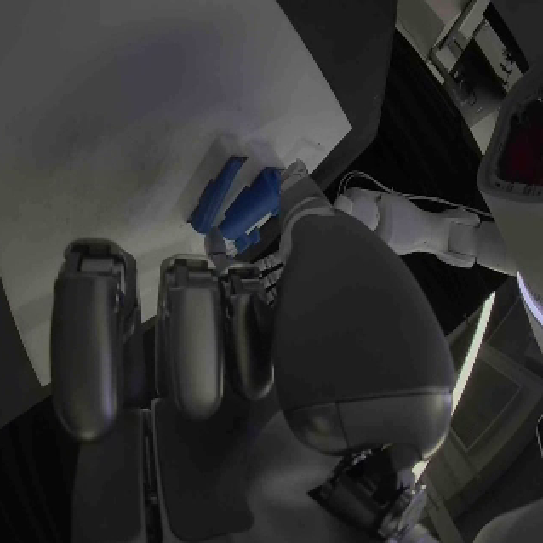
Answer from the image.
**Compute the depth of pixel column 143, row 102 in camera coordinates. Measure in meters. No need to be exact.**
0.07 meters.

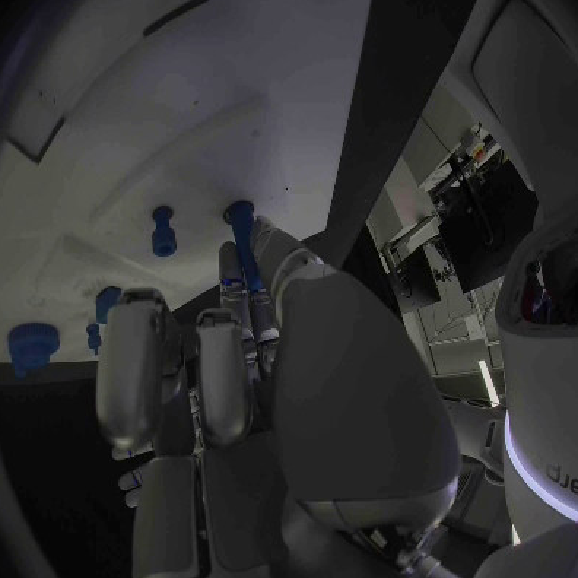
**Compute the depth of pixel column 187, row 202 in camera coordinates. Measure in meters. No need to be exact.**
0.10 meters.

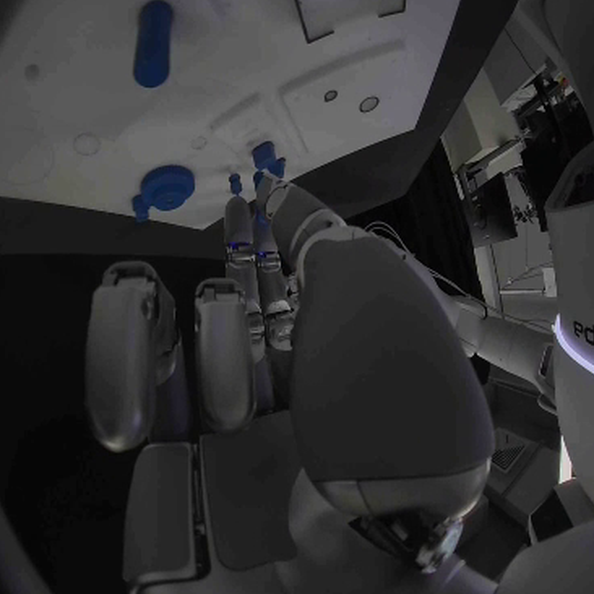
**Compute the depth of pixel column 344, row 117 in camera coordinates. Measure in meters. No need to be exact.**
0.20 meters.

